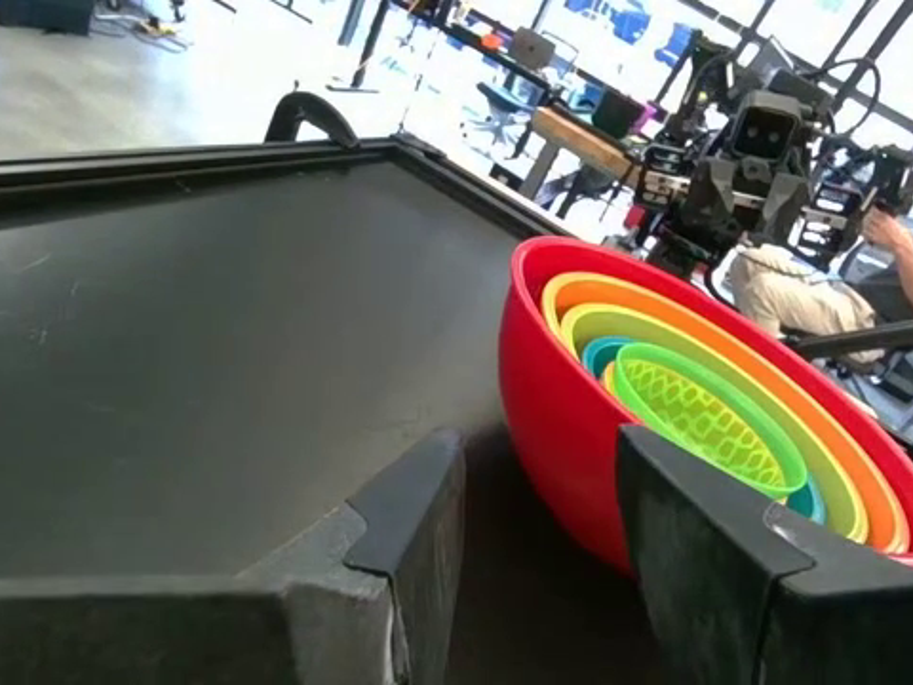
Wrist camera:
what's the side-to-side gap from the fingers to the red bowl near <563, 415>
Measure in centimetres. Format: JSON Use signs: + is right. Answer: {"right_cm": 2.5}
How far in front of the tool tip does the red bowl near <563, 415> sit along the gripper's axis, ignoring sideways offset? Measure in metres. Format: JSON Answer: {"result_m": 0.149}
